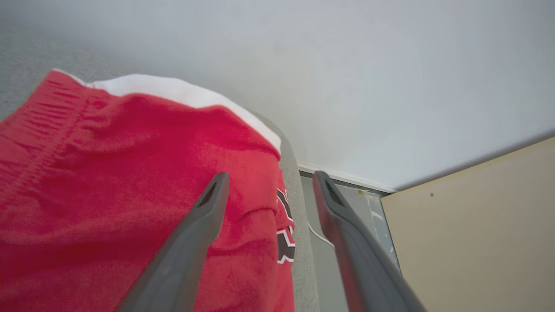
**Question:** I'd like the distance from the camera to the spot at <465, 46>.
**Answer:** 13.7 in

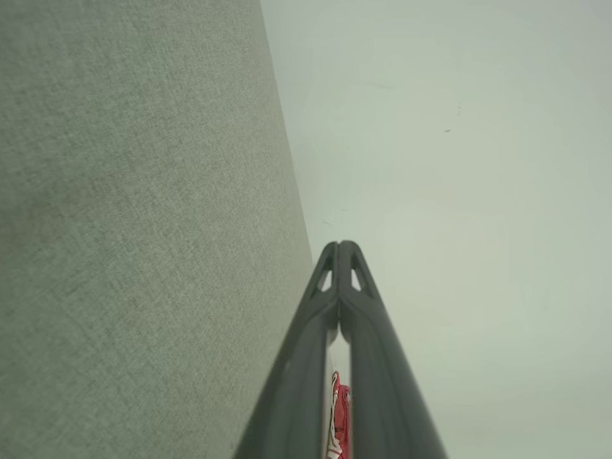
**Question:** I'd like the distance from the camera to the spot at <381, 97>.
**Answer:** 17.2 in

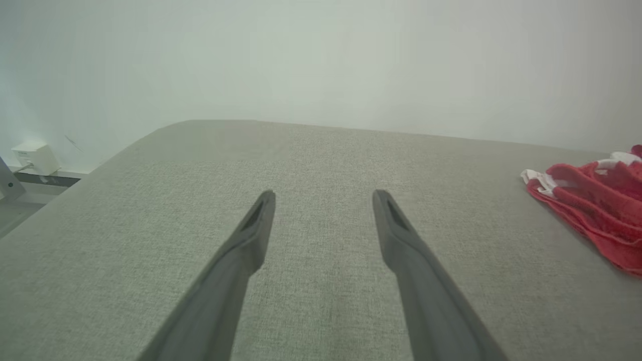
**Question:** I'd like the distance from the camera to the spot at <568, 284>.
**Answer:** 7.2 in

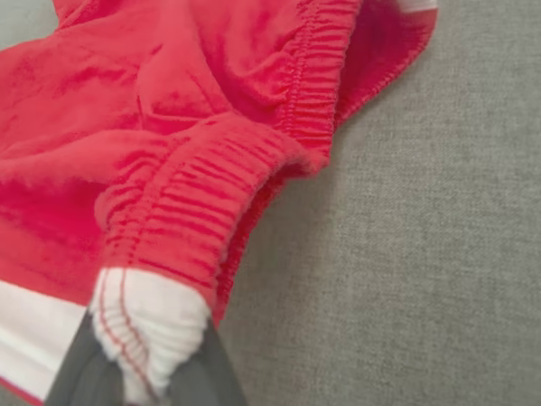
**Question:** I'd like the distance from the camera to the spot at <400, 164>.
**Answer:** 6.8 in

